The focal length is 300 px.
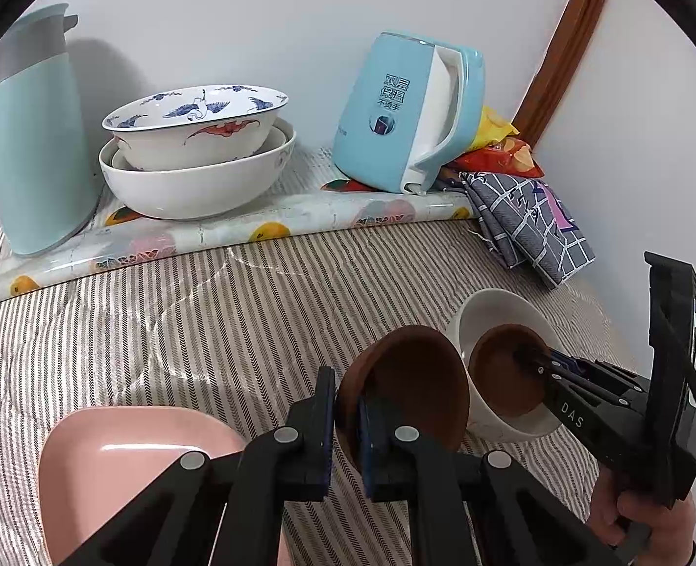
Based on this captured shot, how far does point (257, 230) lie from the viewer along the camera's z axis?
25.0 centimetres

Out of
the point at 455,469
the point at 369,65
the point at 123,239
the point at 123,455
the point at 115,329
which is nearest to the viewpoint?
the point at 455,469

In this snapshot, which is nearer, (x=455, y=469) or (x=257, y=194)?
(x=455, y=469)

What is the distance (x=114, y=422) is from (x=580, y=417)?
0.822 feet

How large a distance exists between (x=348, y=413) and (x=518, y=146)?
0.507 m

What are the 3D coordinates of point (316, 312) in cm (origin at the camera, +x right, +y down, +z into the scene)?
(-2.5, 2.3, 23.6)

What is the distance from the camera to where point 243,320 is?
214mm

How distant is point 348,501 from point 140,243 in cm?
24.8

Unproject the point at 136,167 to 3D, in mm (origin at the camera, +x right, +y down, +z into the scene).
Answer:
(-171, -97, 188)

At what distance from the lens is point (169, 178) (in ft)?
0.575

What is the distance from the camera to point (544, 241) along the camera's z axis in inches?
13.79

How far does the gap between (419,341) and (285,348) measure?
0.117 m

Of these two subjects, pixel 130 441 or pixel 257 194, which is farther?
pixel 257 194

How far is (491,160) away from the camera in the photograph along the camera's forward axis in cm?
42.3

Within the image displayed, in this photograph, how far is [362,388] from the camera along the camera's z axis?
98 millimetres

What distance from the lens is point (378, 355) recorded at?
10.5cm

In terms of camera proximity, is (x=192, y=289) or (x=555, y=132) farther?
(x=555, y=132)

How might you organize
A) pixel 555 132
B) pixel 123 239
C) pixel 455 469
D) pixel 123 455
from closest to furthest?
pixel 455 469 → pixel 123 455 → pixel 123 239 → pixel 555 132

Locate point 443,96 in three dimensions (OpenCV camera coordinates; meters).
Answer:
(0.103, -0.203, 0.271)

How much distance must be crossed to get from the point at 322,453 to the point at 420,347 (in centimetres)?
7.3

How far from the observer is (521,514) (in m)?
0.041

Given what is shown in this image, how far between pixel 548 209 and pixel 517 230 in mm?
160

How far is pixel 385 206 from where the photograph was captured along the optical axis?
30.8 centimetres
